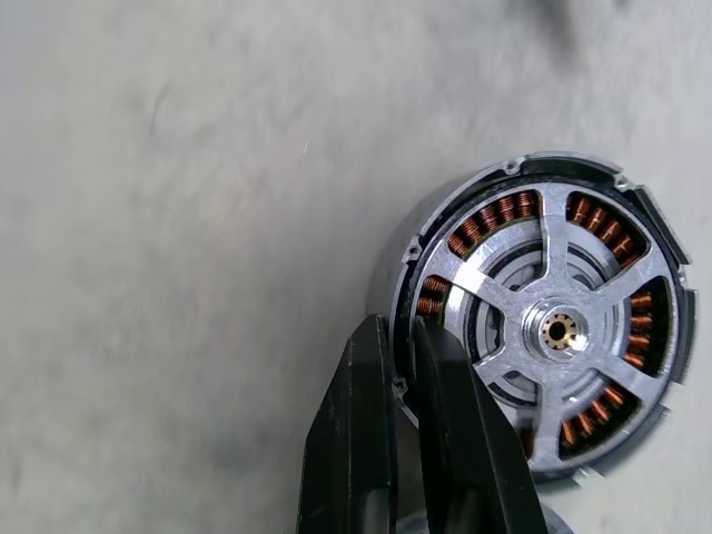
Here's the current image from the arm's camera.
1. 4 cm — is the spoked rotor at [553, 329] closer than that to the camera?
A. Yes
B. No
B
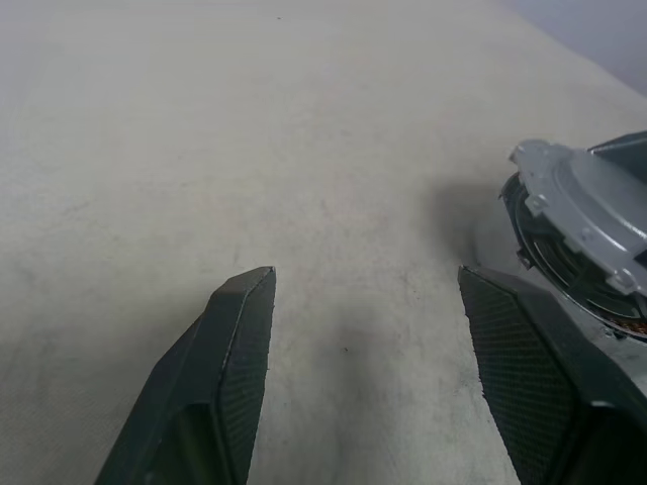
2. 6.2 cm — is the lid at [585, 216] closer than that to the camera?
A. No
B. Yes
A
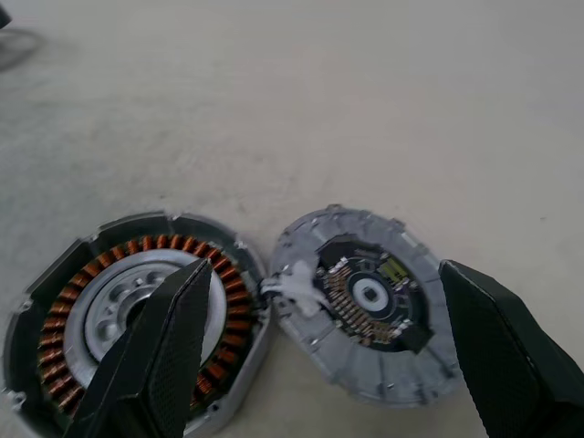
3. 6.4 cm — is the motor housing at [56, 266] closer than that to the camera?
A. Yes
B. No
B
